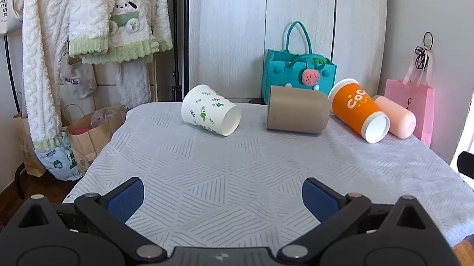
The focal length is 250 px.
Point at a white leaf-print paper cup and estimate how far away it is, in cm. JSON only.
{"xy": [210, 110], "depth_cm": 38.2}
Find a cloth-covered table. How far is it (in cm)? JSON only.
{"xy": [234, 183], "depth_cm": 28.6}
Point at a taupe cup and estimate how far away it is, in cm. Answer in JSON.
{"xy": [298, 113], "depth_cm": 38.9}
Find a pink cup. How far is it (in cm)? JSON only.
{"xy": [398, 116], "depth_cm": 39.9}
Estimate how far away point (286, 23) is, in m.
1.03
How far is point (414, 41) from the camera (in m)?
0.86
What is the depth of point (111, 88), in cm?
122.3
